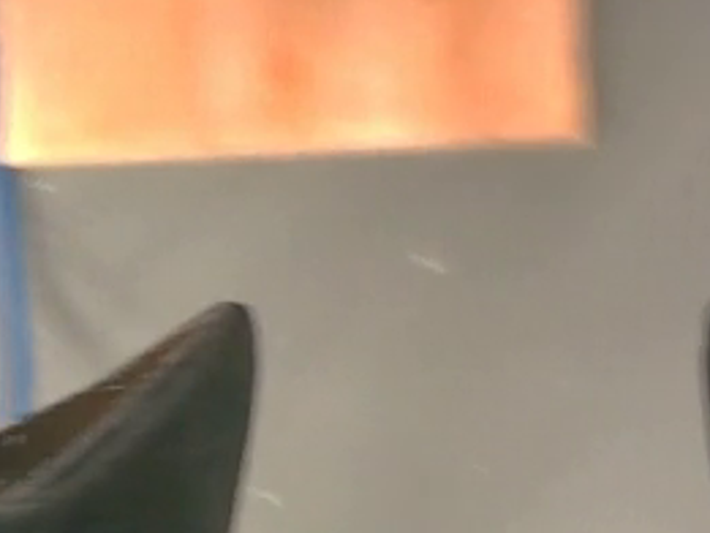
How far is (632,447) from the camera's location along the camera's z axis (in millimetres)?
383

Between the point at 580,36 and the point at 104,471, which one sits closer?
the point at 104,471

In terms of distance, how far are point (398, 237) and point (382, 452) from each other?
0.08m

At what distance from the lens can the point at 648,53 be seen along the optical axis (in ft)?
1.25

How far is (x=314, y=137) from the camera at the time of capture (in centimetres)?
39.8

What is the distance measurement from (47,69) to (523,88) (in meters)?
0.18

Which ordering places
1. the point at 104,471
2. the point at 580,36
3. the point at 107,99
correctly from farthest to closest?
the point at 107,99 > the point at 580,36 > the point at 104,471

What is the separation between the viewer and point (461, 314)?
39.6cm

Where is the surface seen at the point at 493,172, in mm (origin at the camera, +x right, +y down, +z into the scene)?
(52, -35, 393)

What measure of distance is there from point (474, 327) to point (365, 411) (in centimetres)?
5.1

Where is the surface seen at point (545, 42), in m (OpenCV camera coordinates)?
(0.070, -0.082, 0.380)

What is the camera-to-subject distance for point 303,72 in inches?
15.71

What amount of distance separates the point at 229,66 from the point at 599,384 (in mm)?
181

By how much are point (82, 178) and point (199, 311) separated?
0.227 ft

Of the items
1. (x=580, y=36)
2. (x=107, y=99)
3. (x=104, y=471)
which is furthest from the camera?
(x=107, y=99)

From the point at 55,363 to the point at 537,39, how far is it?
0.722 feet

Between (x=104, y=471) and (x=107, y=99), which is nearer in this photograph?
(x=104, y=471)

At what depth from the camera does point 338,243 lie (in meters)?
0.41

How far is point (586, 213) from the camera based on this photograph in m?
0.39

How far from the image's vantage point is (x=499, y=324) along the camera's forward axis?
1.290ft

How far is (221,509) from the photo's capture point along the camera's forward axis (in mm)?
137

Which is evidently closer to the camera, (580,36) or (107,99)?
(580,36)

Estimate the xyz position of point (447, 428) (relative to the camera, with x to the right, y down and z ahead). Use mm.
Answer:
(35, 59, 398)
